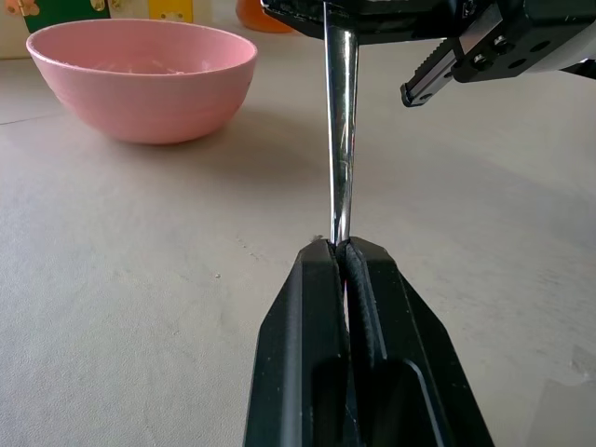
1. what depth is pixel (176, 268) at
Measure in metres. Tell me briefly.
The estimated depth of pixel (176, 268) from the camera is 0.169 metres.
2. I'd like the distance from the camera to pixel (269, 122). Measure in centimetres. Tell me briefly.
The range from the camera to pixel (269, 122) is 29.0 centimetres.
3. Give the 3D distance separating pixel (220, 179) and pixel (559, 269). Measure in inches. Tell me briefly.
The actual distance between pixel (220, 179) and pixel (559, 269) is close to 7.9 inches.
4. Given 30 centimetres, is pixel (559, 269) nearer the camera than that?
Yes.
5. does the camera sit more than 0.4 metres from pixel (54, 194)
No.
